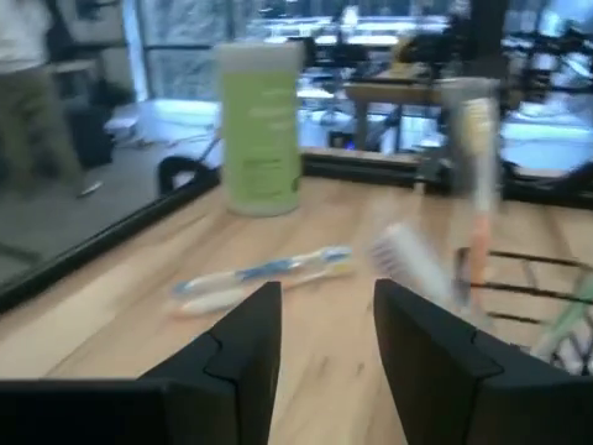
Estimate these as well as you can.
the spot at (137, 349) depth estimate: 0.313 meters
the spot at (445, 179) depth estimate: 0.615 meters
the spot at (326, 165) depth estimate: 0.692 meters
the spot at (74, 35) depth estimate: 3.652 meters
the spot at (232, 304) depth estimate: 0.361 meters
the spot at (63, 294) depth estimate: 0.377 meters
